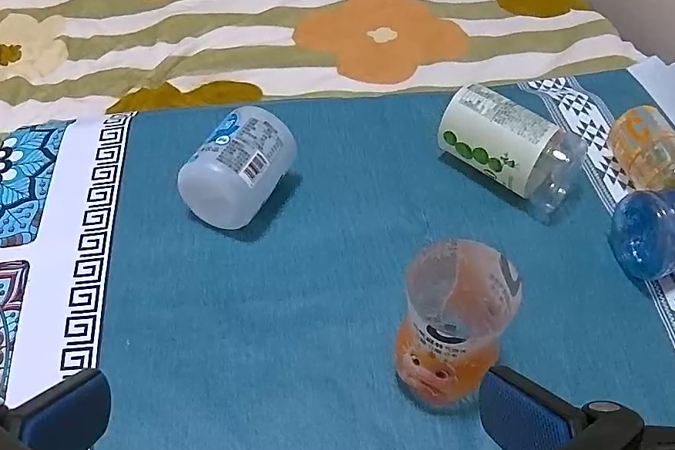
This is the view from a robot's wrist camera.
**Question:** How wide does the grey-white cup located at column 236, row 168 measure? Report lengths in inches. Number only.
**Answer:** 2.3

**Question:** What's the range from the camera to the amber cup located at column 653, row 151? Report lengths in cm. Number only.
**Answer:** 38.8

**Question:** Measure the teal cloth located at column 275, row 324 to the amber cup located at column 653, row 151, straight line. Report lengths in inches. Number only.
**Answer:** 12.7

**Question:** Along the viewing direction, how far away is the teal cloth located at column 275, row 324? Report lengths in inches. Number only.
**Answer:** 14.7

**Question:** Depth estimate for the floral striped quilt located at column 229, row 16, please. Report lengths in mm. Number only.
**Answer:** 979

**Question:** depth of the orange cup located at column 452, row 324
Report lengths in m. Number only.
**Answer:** 0.264

